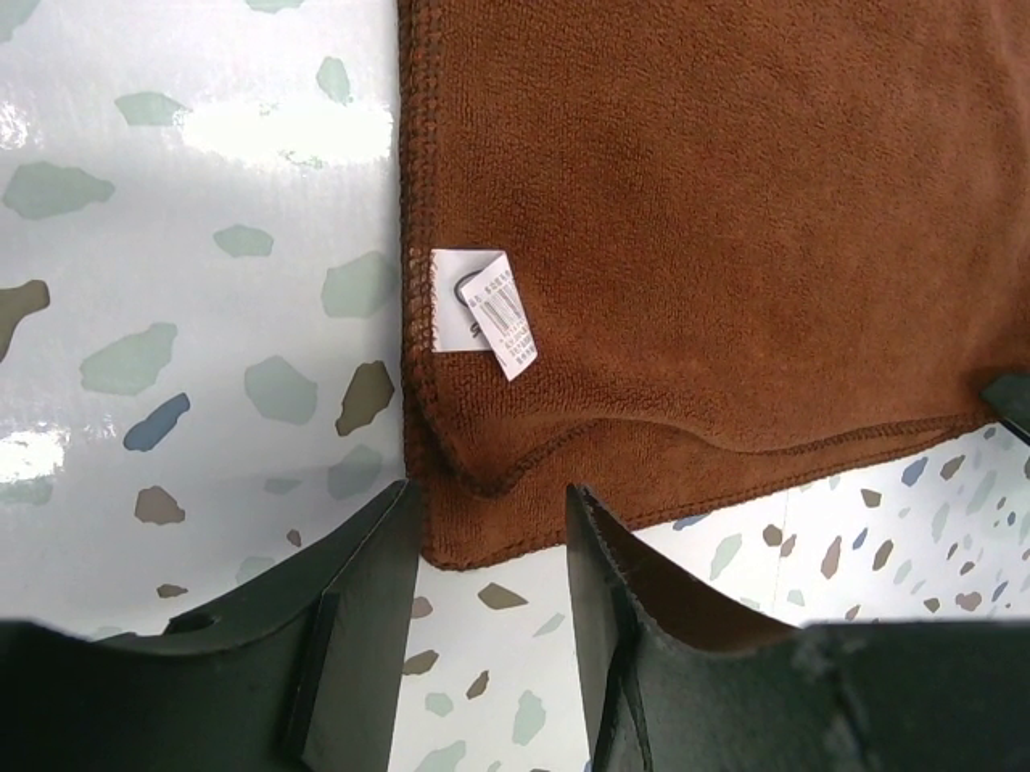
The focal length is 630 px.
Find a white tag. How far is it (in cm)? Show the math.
Position in the image: (491, 296)
Opposite edges: (481, 271), (532, 361)
Size in the image = sqrt((532 - 481)**2 + (361 - 271)**2) = 103 px
Real size ~ 2.6 cm
Depth = focal length * real size / size in the image = 630 * 2.6 / 103 = 15.9 cm
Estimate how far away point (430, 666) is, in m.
0.188
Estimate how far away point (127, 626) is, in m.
0.145
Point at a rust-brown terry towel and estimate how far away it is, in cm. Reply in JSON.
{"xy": [757, 208], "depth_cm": 19.6}
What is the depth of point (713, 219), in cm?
18.9
